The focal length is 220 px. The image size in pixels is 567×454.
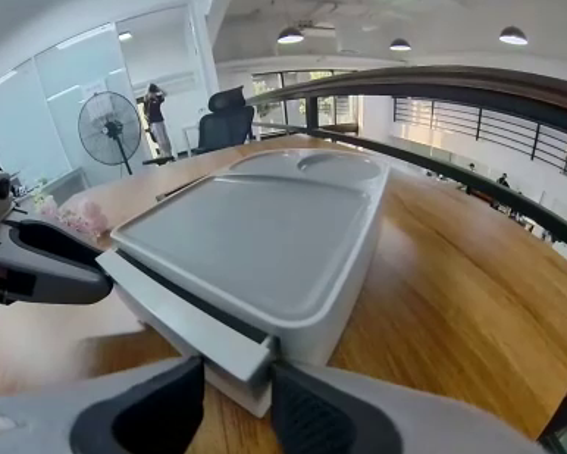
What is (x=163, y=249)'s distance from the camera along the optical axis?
0.140 m

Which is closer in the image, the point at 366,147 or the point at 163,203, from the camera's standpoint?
the point at 163,203

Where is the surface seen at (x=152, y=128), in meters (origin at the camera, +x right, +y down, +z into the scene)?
(-2.048, -1.671, 3.083)

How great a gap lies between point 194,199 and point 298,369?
7.43 inches

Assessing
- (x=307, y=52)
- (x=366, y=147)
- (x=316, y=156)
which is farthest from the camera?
(x=307, y=52)

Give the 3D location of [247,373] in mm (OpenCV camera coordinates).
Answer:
(-14, 67, 88)

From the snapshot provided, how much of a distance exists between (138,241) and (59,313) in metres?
0.190

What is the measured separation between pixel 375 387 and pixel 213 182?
24.5 centimetres

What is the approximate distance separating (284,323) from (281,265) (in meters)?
0.036

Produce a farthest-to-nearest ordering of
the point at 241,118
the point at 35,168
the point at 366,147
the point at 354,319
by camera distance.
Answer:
1. the point at 35,168
2. the point at 241,118
3. the point at 366,147
4. the point at 354,319

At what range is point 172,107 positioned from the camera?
142.30 inches

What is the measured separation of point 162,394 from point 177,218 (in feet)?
0.500

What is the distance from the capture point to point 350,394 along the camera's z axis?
0.068m

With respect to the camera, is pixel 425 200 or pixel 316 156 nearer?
pixel 316 156

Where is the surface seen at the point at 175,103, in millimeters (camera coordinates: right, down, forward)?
(-1897, -2374, 3596)

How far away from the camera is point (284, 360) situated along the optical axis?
97 mm

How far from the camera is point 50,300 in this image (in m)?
0.098

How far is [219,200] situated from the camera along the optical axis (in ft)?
0.675

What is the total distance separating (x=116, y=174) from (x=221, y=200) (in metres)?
3.209

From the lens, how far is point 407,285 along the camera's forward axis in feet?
0.701

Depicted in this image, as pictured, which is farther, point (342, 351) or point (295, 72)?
point (295, 72)

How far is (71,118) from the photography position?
197.3 centimetres

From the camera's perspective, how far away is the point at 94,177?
2341mm
